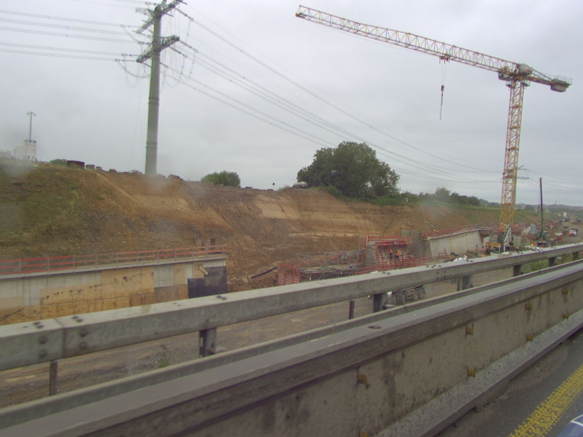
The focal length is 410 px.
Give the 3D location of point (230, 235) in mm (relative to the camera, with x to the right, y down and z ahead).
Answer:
(-9749, 2617, 64816)

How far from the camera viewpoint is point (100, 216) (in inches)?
1670

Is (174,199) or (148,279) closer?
(148,279)

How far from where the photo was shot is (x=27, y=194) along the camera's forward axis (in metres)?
40.2

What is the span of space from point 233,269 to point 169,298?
18.9 meters

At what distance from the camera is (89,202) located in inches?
1726

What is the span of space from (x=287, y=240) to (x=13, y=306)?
165 ft

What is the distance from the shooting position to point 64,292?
3316cm

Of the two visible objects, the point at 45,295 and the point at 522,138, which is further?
the point at 522,138

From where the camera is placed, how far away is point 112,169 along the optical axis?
200 ft

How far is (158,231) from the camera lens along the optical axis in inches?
1769

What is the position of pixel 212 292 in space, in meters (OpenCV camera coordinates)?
(-8.45, 7.64, 43.37)

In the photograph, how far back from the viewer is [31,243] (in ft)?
116

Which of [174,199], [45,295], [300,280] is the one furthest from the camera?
[174,199]

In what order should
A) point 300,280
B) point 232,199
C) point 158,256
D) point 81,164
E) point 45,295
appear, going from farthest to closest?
point 232,199, point 300,280, point 81,164, point 158,256, point 45,295

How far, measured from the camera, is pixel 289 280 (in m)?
52.4

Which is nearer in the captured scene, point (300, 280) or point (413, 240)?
point (300, 280)

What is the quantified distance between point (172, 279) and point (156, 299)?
2.48m

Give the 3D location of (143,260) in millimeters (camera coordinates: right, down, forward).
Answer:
(-13996, 3856, 37899)

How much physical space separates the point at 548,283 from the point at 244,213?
241 ft

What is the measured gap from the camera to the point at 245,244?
214ft

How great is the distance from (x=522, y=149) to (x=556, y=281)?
86.3 metres

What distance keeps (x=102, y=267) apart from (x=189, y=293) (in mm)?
9531
